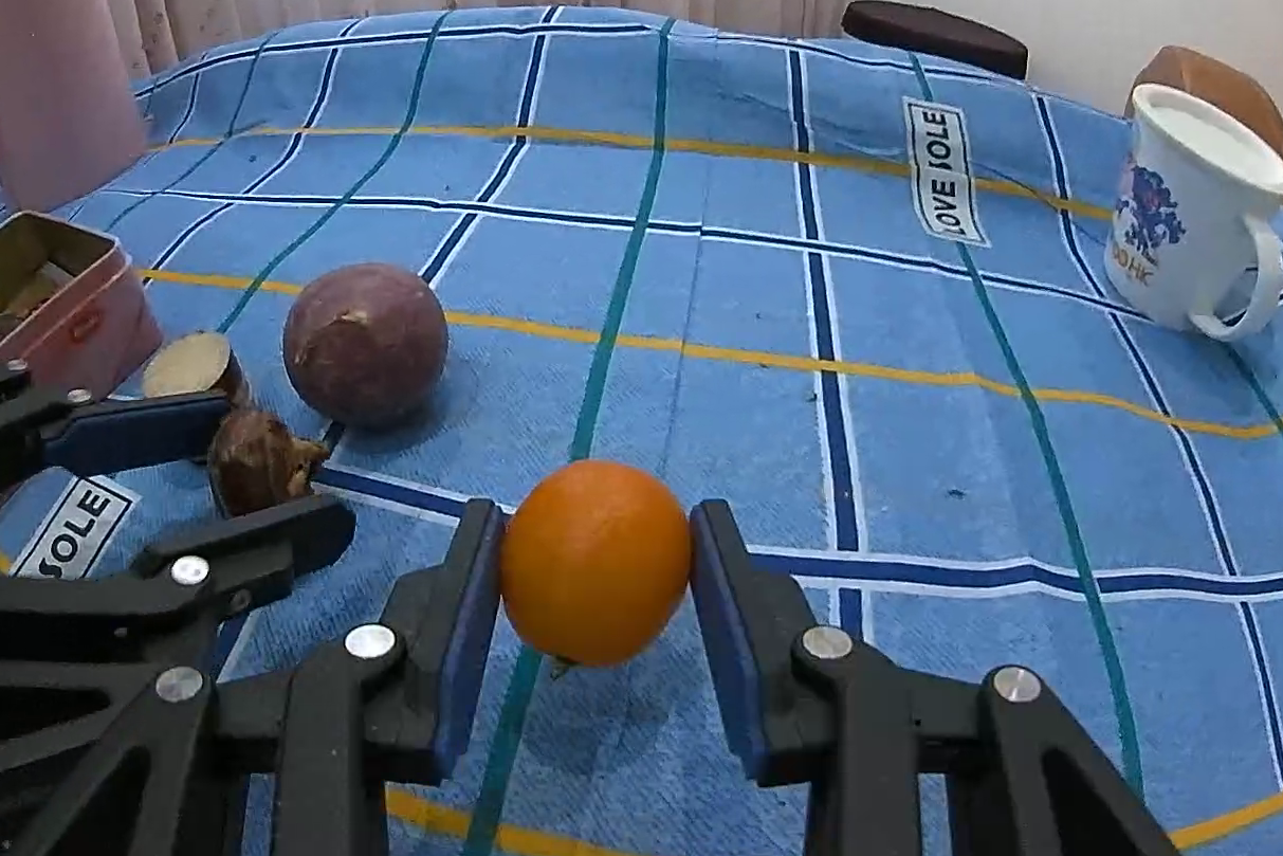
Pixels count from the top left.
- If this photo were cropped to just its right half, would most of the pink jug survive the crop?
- no
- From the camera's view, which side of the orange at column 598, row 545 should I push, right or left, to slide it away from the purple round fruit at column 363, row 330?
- left
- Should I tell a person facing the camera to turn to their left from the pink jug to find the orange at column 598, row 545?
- yes
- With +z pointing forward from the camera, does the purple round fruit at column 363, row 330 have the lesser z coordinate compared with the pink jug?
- yes
